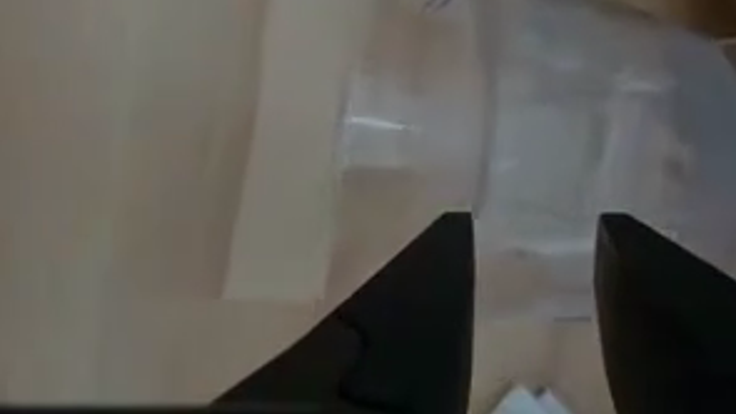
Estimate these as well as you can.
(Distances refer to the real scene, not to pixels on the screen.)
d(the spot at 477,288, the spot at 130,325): 75 mm
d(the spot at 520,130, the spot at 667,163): 41 mm
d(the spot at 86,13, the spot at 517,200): 100 mm
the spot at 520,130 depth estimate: 189 mm
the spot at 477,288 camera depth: 192 mm
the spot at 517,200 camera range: 189 mm
